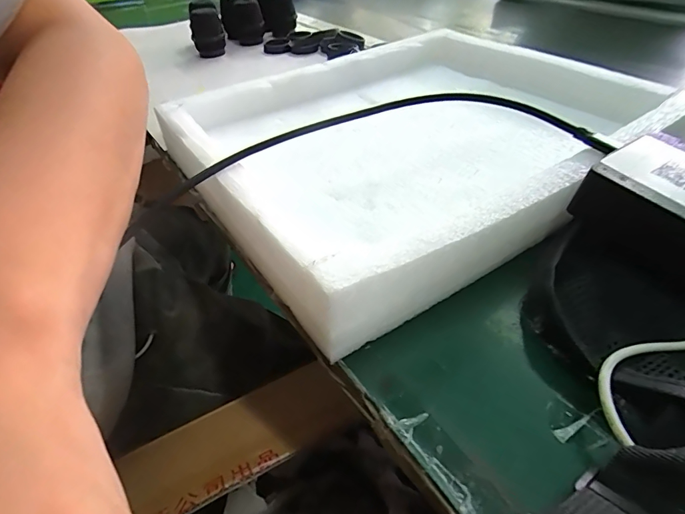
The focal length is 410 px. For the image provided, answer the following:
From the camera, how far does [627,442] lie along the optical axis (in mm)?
164

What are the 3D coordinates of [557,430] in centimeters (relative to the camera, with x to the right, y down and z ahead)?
(9.3, 7.5, 18.3)

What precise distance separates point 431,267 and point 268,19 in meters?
0.648

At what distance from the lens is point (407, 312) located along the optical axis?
221 millimetres

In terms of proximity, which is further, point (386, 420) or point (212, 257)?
point (212, 257)

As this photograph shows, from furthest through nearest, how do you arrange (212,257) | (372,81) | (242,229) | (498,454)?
(212,257) > (372,81) > (242,229) > (498,454)

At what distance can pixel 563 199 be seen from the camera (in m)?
0.250

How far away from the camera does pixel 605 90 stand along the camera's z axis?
0.373 m

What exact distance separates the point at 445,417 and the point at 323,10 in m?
1.100

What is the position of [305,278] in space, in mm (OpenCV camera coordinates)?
(-18, 10, 193)

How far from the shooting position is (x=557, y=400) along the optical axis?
0.193 meters

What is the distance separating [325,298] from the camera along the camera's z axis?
18.1 centimetres

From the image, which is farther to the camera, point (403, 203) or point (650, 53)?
point (650, 53)

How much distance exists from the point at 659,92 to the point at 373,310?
0.314 meters

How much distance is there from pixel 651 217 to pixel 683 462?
123 millimetres

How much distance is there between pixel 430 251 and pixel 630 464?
0.110 m

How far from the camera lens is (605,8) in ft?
2.752

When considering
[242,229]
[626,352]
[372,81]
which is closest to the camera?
[626,352]

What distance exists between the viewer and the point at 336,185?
0.299 m

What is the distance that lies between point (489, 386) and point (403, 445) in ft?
0.173

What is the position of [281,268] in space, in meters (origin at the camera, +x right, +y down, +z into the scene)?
(-0.032, 0.006, 0.214)

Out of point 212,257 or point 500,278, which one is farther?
point 212,257

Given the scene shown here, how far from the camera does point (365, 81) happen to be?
1.449ft
